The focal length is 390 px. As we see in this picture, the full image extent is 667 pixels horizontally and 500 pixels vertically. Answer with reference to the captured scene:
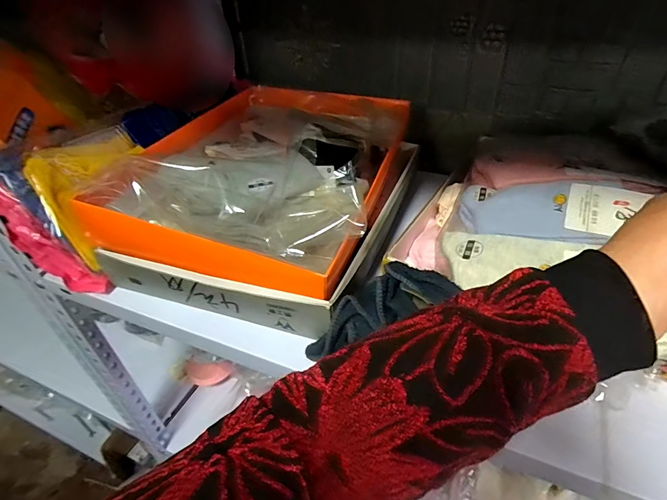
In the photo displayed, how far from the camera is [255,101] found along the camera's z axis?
0.591 meters

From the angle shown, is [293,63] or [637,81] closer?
[637,81]

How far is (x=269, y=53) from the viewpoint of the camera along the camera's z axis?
2.292 feet

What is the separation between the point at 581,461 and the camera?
262 mm

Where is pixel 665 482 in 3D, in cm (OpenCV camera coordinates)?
(21.4, 15.0, 24.4)

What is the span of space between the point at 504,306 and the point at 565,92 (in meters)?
0.475

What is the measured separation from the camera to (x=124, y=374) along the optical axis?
2.061 feet

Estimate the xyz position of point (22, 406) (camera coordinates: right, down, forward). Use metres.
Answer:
(-1.085, 0.548, 1.409)

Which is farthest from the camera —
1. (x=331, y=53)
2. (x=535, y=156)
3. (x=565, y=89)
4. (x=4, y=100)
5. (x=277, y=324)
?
(x=331, y=53)

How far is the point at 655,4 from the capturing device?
0.448m

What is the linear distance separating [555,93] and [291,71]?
43.0cm

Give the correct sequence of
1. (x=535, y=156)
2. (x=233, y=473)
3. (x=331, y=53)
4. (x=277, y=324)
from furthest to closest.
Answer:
(x=331, y=53) → (x=535, y=156) → (x=277, y=324) → (x=233, y=473)

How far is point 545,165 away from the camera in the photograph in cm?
38.9

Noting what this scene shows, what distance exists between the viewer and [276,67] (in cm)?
70.8

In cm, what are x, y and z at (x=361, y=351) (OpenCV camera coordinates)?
(1.6, 5.6, 21.3)

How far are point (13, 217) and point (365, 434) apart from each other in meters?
0.390

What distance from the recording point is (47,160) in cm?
40.4

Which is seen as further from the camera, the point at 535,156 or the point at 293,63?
the point at 293,63

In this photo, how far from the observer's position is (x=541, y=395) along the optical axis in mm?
192

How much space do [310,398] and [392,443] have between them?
46 mm

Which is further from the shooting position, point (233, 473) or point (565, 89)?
point (565, 89)

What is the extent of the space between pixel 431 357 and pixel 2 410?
1.845 metres

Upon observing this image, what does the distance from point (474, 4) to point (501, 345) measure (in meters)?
0.512
